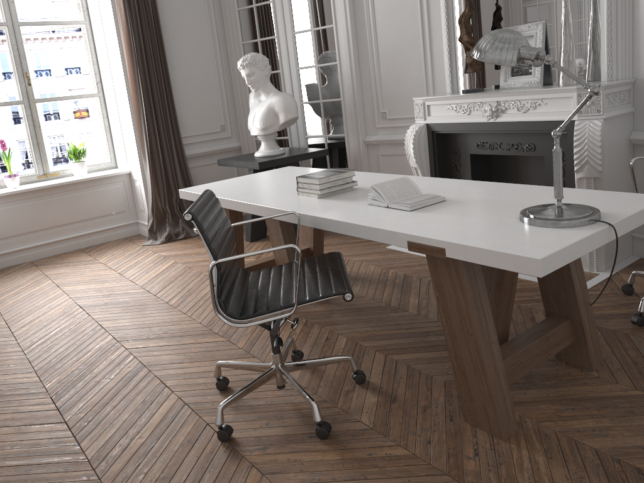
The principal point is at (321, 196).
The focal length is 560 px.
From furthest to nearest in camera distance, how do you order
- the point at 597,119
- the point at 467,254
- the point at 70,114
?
the point at 70,114 → the point at 597,119 → the point at 467,254

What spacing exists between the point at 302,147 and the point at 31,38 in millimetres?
4926

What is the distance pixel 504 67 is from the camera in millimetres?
4023

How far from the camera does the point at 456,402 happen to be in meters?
2.25

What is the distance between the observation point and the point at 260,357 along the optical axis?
283 centimetres

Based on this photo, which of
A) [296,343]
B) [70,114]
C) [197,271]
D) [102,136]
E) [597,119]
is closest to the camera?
[296,343]

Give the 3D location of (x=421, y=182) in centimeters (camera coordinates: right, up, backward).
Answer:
(53, 8, -299)

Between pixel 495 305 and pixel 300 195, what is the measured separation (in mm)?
1185

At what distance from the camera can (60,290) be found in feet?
14.1

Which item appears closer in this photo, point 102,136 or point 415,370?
point 415,370

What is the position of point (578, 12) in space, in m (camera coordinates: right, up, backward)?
(1.65, 1.18, -3.59)

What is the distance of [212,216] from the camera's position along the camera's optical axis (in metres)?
2.24

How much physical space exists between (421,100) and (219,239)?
257 cm

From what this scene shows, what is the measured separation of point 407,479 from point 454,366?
447 millimetres

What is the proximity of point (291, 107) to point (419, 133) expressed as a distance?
1183mm

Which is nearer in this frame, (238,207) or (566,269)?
(566,269)

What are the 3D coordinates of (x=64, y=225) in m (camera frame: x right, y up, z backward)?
(-2.52, -0.29, -5.45)

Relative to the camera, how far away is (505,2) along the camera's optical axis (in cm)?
397

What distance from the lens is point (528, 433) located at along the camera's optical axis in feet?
6.61

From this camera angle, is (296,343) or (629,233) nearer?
(296,343)

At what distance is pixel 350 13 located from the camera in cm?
491

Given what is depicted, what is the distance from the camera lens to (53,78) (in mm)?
8145

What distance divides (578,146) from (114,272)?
3.62m
